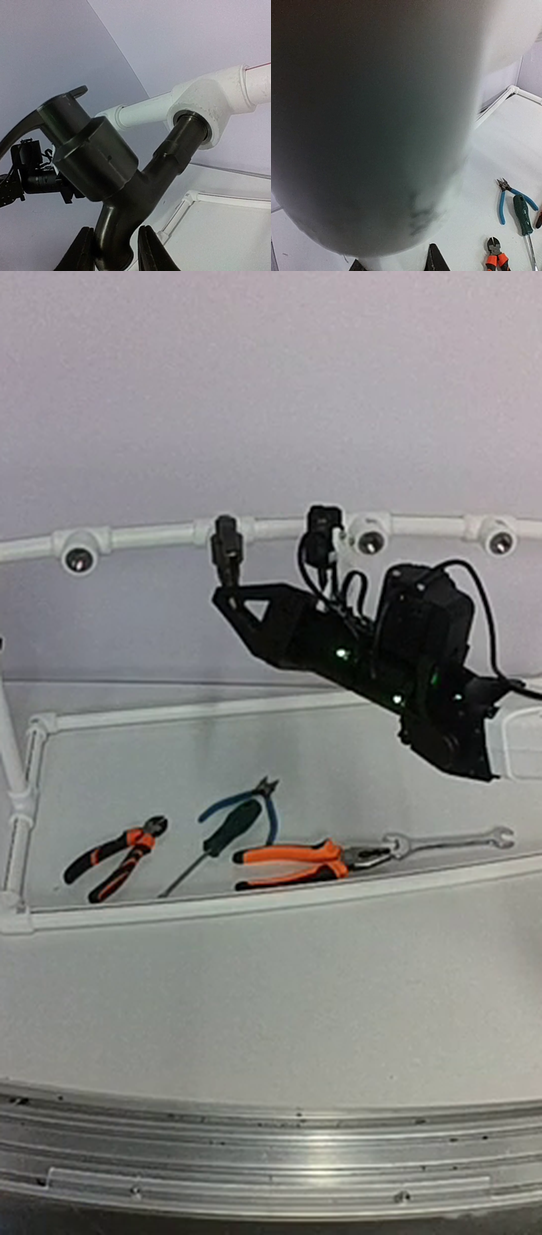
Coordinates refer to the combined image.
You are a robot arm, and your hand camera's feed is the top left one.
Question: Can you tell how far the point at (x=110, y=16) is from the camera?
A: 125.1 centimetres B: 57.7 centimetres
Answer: B

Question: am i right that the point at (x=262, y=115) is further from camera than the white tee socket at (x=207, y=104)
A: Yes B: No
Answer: A

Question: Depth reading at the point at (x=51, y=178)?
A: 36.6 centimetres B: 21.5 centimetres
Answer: A

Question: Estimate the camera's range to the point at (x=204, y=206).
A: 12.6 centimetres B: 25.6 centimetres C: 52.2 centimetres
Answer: C

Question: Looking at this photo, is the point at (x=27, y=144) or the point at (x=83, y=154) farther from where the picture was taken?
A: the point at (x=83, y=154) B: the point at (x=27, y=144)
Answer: B

